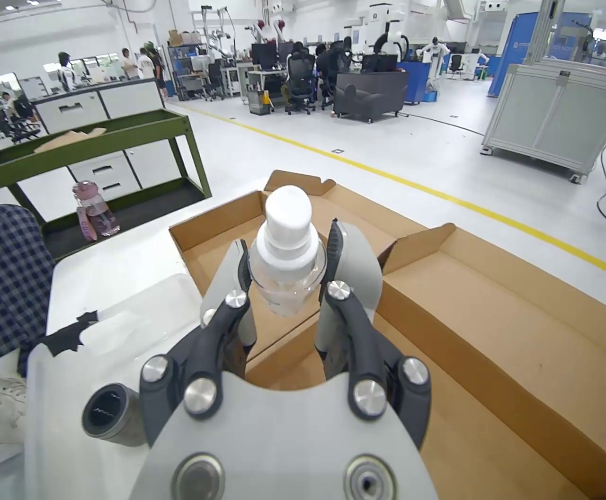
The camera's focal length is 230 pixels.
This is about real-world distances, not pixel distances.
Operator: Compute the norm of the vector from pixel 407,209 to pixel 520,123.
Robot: Close to 1768mm.
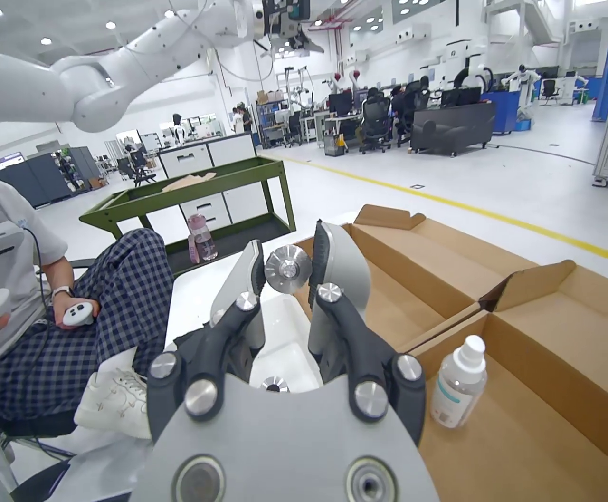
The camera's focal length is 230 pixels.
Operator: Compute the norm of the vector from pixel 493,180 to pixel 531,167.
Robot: Close to 731mm.
